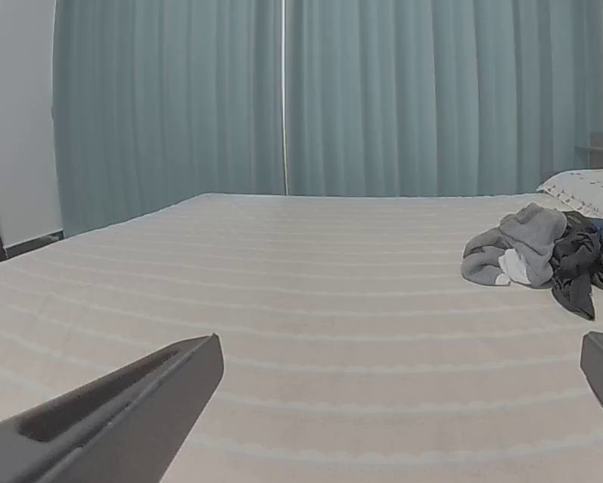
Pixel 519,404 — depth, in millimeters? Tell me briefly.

Pixel 519,404 appears at a camera distance of 394 mm.

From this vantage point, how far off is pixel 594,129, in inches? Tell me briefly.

Pixel 594,129 is at a depth of 62.2 in.

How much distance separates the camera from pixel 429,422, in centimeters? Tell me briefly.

The z-distance from the camera to pixel 429,422 is 40.3 cm.

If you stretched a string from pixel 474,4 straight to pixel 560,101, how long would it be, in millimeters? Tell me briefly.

The Euclidean distance from pixel 474,4 to pixel 560,101 measures 668 mm.

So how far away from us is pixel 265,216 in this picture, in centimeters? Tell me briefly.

Pixel 265,216 appears at a camera distance of 139.1 cm.

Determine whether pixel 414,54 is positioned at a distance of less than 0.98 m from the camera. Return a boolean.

false

